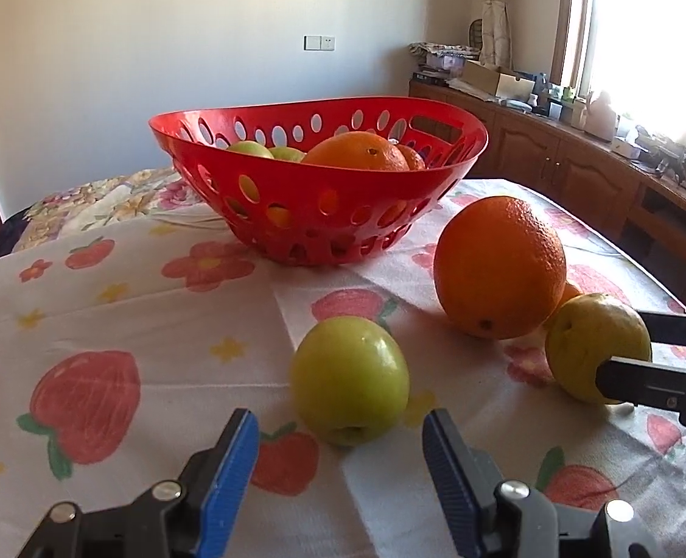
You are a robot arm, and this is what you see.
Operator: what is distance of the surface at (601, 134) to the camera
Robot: 125.6 cm
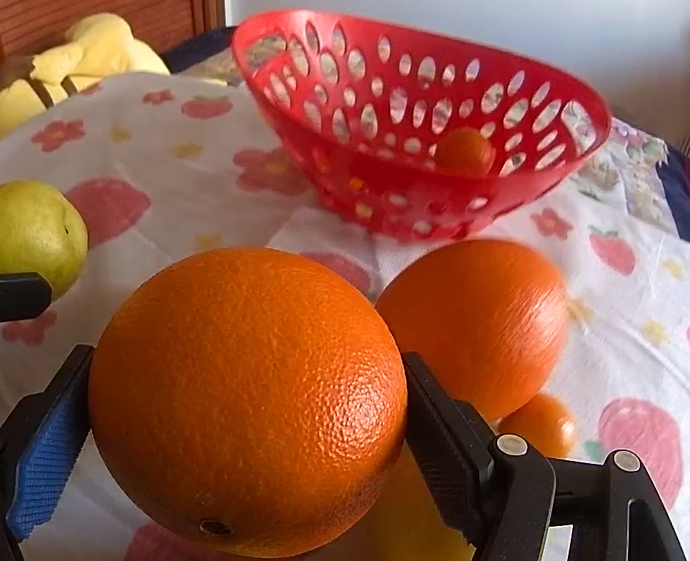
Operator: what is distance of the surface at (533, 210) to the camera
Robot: 32.4 cm
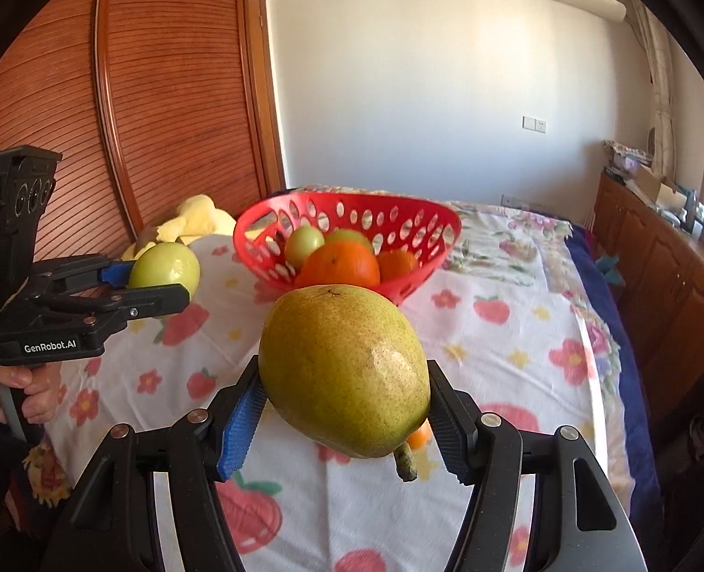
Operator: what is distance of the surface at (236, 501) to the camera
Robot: 15.8 cm
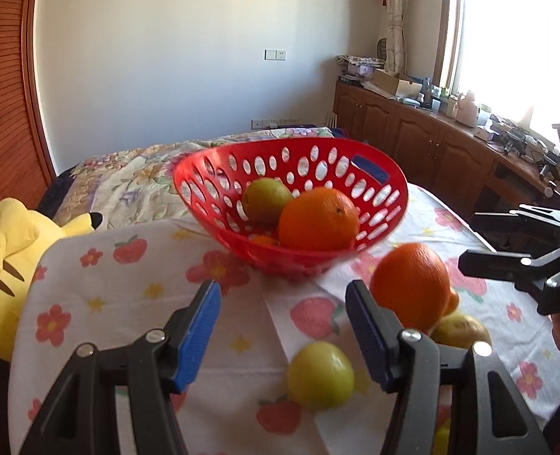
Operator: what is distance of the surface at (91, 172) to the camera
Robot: 91.4 cm
